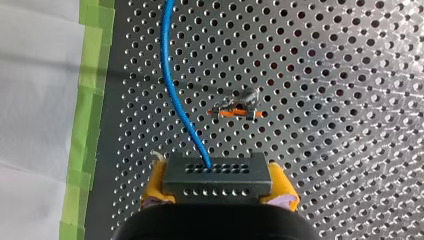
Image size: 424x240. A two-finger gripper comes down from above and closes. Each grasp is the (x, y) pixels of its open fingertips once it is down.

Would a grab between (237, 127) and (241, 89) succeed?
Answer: Yes

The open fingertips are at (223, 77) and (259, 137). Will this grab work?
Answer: Yes

